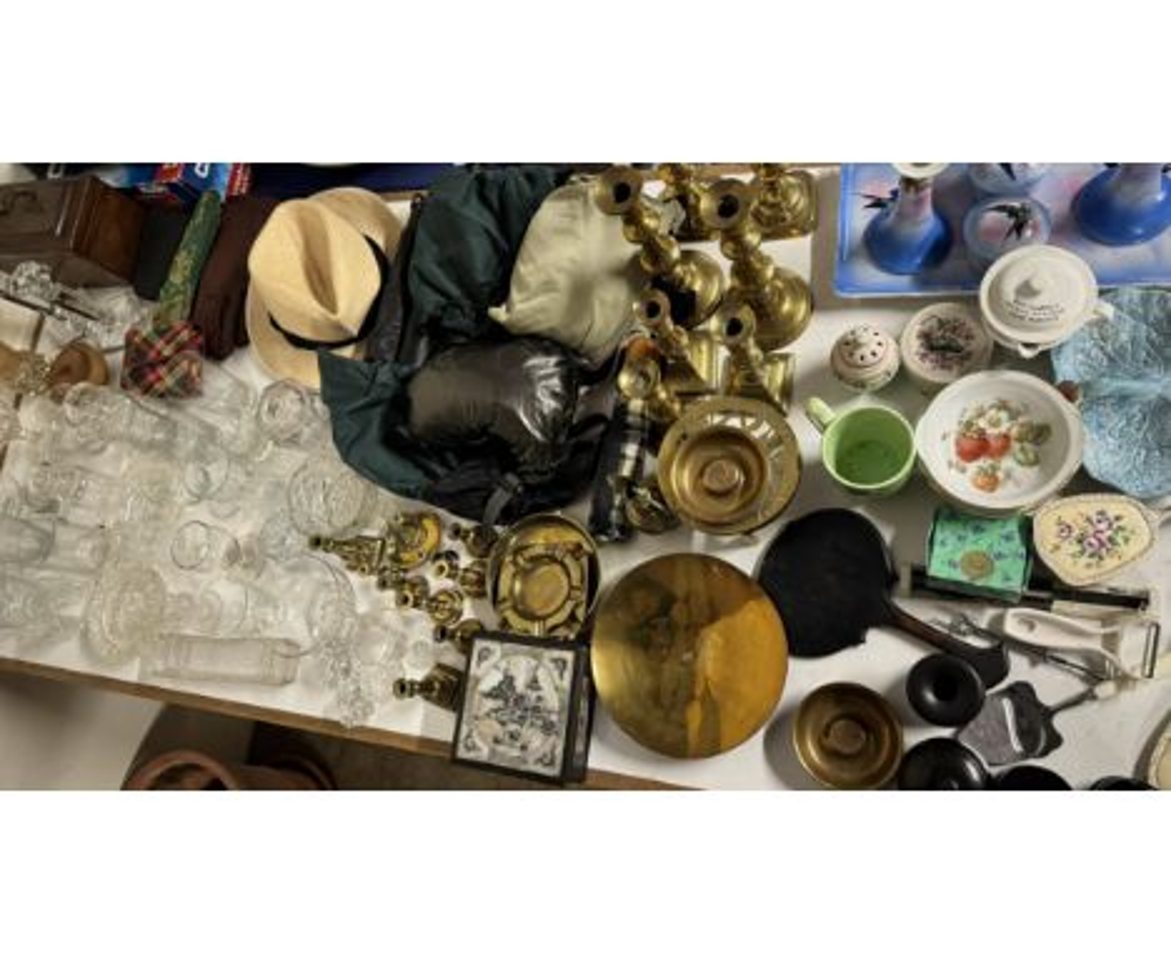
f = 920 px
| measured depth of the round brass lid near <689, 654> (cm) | 93.8 |
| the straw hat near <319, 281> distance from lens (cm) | 120.8 |
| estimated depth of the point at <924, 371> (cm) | 94.2 |
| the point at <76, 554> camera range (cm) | 136.5 |
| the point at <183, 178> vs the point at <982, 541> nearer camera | point at <982, 541> |
